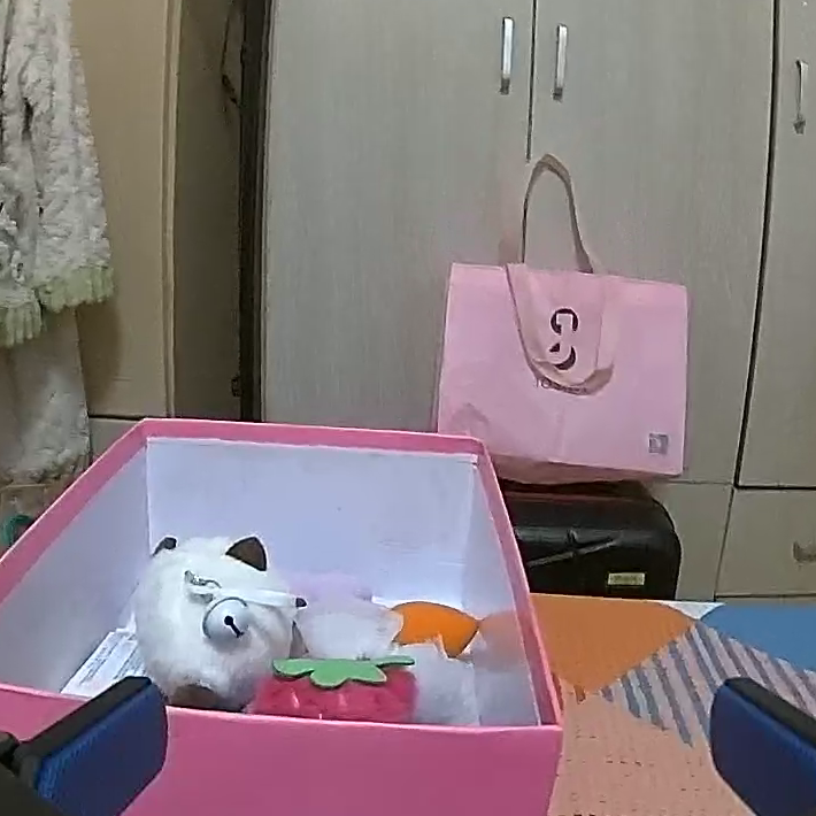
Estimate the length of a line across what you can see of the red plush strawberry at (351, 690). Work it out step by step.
Physical span ≈ 6.3 cm
Opposite edges: (259, 690), (416, 690)
Span in pixels = 416 - 259 = 157 px
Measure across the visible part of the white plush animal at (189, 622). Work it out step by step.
Physical span ≈ 7.0 cm
Opposite edges: (134, 622), (292, 624)
Span in pixels = √((292 - 134)² + (624 - 622)²) = 158 px
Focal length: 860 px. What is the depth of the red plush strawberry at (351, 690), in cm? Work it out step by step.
Depth = focal length · physical span / span in pixels = 860 · 6.3 / 157 = 34.5 cm
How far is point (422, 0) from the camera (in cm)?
101.5
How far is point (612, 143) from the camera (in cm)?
108.4
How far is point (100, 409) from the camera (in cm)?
130.7
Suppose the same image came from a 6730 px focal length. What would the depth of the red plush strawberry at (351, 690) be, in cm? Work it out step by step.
Depth = focal length · physical span / span in pixels = 6730 · 6.3 / 157 = 270.1 cm
